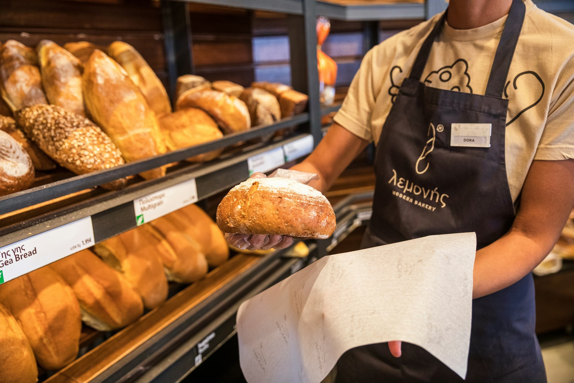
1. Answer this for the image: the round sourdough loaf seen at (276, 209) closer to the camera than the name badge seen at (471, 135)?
Yep.
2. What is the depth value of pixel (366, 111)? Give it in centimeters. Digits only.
134.9
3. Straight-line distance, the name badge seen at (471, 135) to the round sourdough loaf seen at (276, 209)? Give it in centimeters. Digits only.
43.3
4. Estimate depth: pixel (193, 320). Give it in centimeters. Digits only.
135.5
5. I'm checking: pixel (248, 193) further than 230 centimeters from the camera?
Nope.
